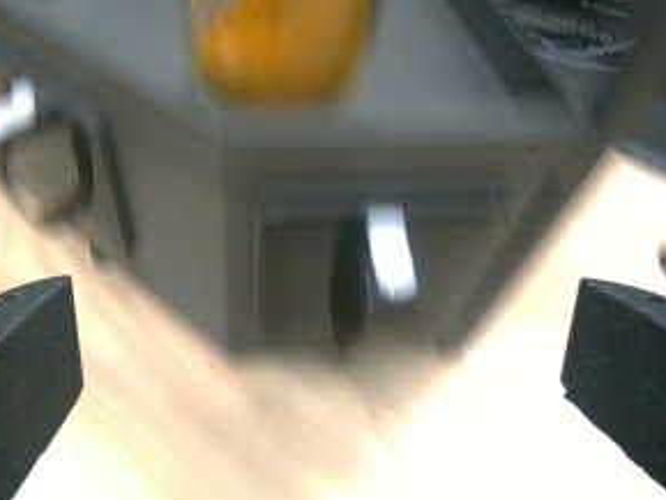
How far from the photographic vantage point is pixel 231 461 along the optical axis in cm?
19.8

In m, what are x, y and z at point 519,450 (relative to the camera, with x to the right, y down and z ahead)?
(0.079, 0.086, 0.223)

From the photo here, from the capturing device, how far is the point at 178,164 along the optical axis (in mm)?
150

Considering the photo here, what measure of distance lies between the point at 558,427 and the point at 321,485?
11.1 centimetres

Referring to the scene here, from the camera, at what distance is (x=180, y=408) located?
20.9 centimetres

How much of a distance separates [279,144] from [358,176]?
2.6cm

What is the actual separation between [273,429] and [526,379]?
0.12 m

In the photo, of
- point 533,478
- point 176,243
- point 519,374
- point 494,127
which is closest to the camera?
point 494,127

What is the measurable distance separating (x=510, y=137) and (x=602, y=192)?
24.3 centimetres

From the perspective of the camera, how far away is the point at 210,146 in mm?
135

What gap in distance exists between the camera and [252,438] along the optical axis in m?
0.21

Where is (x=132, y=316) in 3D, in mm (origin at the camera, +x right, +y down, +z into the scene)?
(-98, 33, 234)

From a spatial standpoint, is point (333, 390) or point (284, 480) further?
point (333, 390)

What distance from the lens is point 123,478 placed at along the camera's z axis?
0.611ft

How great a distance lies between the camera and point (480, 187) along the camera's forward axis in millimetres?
162

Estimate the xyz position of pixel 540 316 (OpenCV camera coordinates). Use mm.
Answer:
(107, 35, 275)

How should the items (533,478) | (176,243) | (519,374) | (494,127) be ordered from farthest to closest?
1. (519,374)
2. (533,478)
3. (176,243)
4. (494,127)

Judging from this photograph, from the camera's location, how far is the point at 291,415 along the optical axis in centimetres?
21.6

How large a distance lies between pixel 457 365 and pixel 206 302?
12.4 cm

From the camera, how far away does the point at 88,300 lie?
23.5cm

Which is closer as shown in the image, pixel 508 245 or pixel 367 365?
pixel 508 245

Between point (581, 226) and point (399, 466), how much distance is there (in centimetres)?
20.0

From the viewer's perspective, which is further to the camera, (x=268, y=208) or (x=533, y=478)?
(x=533, y=478)
